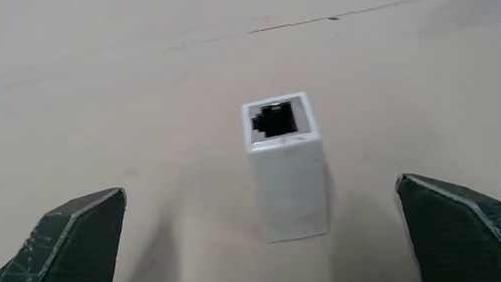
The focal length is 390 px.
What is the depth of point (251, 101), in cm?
16.9
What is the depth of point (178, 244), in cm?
12.0
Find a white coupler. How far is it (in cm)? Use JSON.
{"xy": [284, 163], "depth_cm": 9.4}
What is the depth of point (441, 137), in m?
0.126
